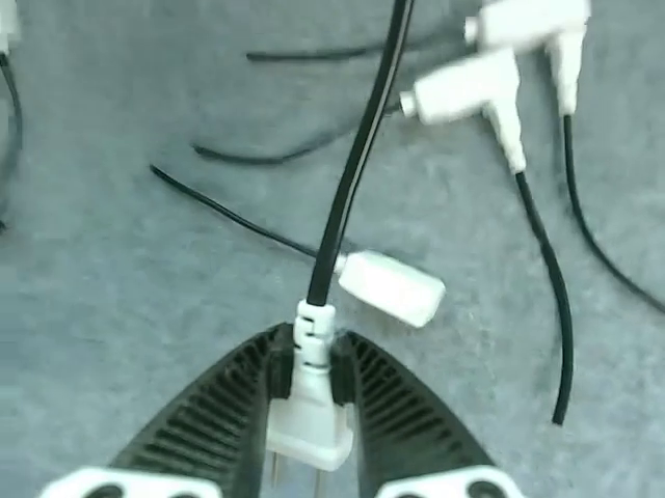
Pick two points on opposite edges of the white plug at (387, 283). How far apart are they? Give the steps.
Real span ≈ 2.7 cm
Endpoints: (376, 307), (398, 260)
Span in the image = √((398 − 376)² + (307 − 260)²) = 52 px
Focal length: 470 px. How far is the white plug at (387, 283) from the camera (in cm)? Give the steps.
Distance = focal length × real span / span in the image = 470 × 2.7 / 52 = 24.4 cm
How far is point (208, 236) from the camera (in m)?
0.273
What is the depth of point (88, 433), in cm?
28.4
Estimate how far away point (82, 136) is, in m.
0.290
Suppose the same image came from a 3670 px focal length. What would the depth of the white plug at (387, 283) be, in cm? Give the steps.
Distance = focal length × real span / span in the image = 3670 × 2.7 / 52 = 190.6 cm
